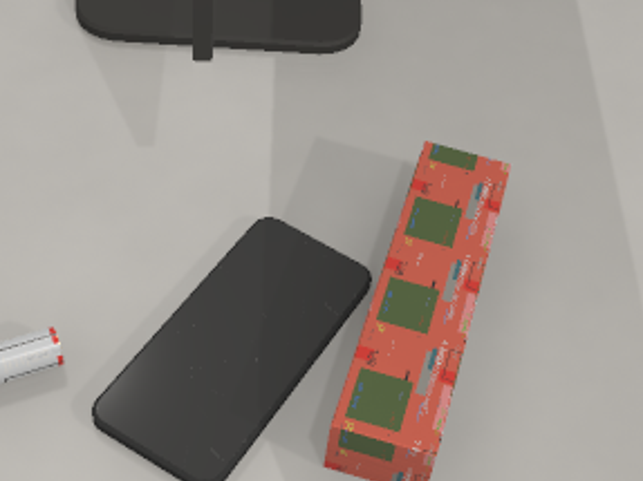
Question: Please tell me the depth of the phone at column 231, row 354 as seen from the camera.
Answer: 562 millimetres

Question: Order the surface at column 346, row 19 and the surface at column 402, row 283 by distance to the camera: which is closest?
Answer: the surface at column 402, row 283

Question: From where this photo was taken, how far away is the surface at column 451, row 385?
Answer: 524 millimetres

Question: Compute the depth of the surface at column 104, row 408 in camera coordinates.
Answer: 540 millimetres

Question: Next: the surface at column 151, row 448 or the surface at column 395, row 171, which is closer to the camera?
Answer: the surface at column 151, row 448

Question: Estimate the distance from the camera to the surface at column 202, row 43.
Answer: 487 millimetres

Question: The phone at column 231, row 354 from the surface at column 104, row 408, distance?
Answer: 63 millimetres

